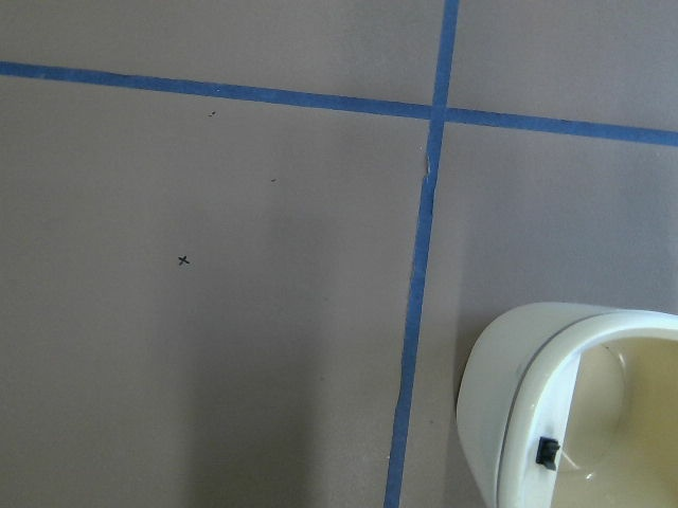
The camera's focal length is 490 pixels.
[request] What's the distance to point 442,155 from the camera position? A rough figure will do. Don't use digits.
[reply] fourteen inches
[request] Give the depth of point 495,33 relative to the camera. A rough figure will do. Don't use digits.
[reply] fourteen inches
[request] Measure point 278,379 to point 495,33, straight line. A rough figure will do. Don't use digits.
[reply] eleven inches
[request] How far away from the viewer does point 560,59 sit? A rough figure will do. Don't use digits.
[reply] fourteen inches
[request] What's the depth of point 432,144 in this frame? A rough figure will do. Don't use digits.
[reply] fourteen inches
